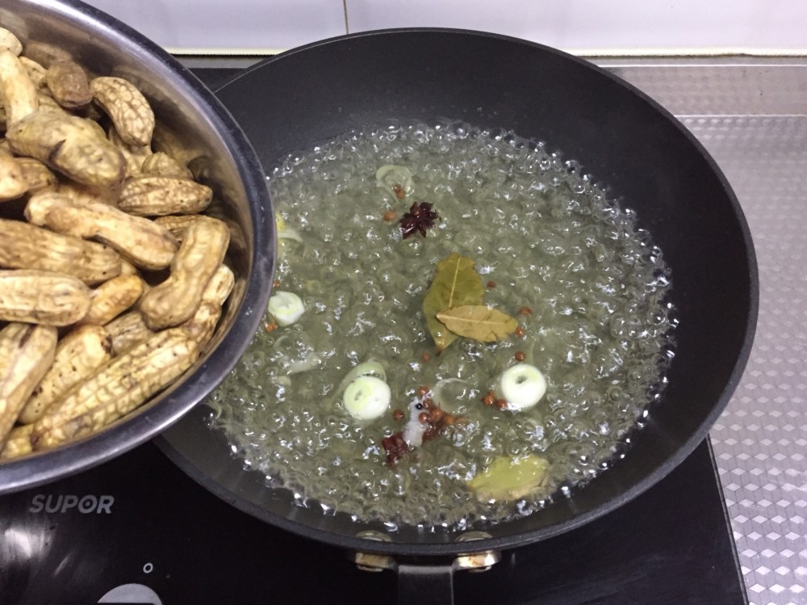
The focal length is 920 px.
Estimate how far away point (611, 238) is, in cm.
44.5
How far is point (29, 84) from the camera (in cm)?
33.9
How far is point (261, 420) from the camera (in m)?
0.391
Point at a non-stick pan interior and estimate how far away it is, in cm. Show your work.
Location: (566, 127)
Endpoints: (276, 58), (732, 389)
Apparent size = sqrt((732 - 276)^2 + (389 - 58)^2) = 563 px
Physical size ≈ 26.6 cm
Distance from the camera = focal length * physical size / apparent size = 920 * 26.6 / 563 = 43.5 cm
